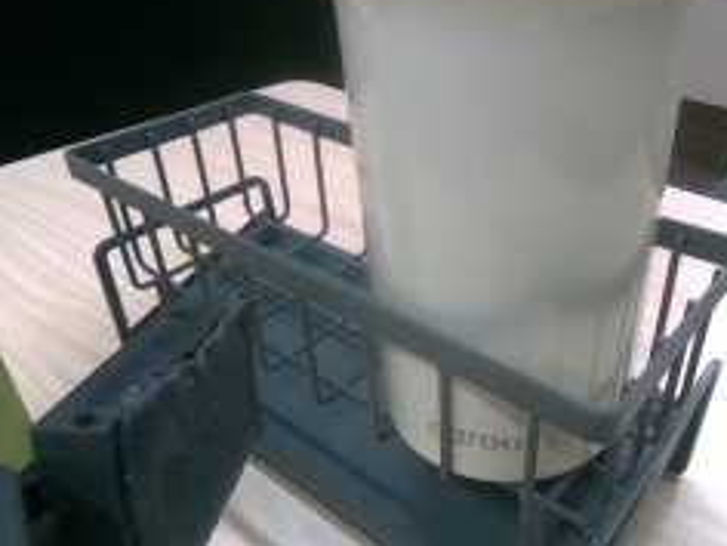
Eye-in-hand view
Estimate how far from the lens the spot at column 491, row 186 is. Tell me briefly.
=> Estimated at 0.14 metres.
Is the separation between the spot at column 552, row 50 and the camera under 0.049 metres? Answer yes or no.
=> No.
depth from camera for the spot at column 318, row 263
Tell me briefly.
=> Depth: 0.32 metres.
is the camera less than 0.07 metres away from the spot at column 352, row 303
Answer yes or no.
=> No.
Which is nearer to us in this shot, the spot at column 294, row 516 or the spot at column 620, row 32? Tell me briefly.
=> The spot at column 620, row 32 is closer to the camera.
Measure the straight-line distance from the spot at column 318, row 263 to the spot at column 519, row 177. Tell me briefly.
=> approx 0.19 metres
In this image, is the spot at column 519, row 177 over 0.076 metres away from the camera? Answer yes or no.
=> Yes.
